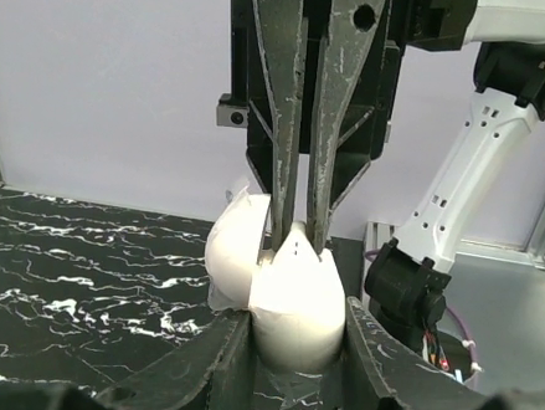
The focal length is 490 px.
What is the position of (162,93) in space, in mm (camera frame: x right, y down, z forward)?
(-183, -183, 835)

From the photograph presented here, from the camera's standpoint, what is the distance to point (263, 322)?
0.378 ft

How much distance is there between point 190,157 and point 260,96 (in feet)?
2.344

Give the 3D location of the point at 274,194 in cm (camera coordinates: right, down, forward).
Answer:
(0.1, -0.3, 15.9)

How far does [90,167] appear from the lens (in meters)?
0.931

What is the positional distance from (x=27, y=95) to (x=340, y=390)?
28.83 inches

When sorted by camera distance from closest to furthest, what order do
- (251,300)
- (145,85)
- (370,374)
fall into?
(370,374) → (251,300) → (145,85)

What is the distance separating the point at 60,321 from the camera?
2.026 feet

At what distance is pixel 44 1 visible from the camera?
0.802 m

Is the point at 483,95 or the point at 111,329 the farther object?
the point at 111,329

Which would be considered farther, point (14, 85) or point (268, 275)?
point (14, 85)

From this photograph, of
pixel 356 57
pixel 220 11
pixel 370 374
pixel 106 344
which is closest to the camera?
pixel 370 374

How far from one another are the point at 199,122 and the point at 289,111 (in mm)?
705

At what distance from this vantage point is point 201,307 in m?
0.655

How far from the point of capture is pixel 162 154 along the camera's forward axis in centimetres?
88.9

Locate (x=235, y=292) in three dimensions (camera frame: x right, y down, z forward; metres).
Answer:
(-0.010, 0.023, 0.127)

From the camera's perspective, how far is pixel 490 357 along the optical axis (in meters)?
0.598

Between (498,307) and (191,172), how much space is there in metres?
0.563

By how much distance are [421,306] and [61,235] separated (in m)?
0.572

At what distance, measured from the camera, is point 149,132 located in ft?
2.866

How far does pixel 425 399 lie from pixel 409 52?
0.738 metres

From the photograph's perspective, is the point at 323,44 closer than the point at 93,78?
Yes

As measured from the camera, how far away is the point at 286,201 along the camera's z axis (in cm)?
15.6
